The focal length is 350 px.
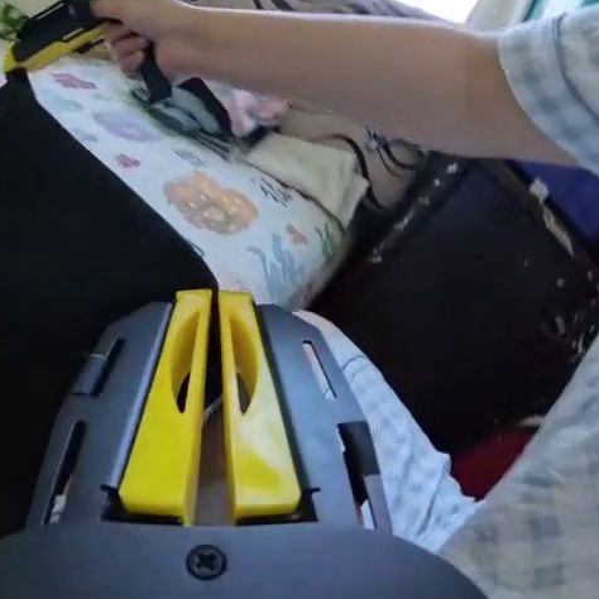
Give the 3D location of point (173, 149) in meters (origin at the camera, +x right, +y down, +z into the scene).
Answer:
(-0.359, -0.448, 0.948)

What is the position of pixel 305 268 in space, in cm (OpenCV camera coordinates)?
(1.7, -8.5, 98.3)

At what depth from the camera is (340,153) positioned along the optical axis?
1297 mm

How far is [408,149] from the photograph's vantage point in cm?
129.4

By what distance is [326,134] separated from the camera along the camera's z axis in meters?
1.33

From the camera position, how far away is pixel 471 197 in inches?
37.46

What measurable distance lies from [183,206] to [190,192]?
7.4 centimetres

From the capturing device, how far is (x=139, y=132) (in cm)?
91.4

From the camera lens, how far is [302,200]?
1.18 meters

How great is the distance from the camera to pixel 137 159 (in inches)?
31.50

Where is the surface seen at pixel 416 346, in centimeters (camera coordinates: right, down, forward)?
(37.1, 14.8, 110.4)

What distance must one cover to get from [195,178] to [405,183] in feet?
2.80

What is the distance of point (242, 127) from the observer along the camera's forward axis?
3.719 feet

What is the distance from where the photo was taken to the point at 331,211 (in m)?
1.22

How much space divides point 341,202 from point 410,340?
21.10 inches

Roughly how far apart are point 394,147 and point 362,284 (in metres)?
0.60

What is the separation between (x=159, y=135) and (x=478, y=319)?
3.656ft
